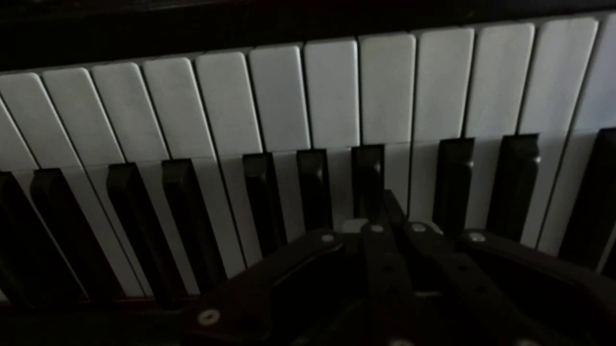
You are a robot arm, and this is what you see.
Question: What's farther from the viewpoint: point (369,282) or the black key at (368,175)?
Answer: the black key at (368,175)

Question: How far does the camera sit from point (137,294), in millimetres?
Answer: around 225mm

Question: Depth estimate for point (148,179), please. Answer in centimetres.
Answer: around 18cm

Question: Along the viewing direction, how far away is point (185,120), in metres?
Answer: around 0.17m

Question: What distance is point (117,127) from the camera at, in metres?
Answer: around 0.17m

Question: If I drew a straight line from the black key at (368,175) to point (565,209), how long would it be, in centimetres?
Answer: around 10cm

